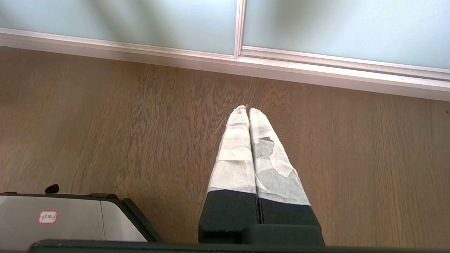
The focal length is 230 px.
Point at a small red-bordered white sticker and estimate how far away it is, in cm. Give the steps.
Location: (47, 215)
Edges: (39, 216), (56, 216)
Span in the image = 56 − 39 = 17 px
True span ≈ 3.3 cm
Distance from the camera = focal length × true span / span in the image = 230 × 3.3 / 17 = 44.6 cm
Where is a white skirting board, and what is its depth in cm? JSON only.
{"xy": [249, 66], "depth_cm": 74.2}
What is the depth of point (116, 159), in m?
0.712
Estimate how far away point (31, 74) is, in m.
0.791
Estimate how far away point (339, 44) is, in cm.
60.0
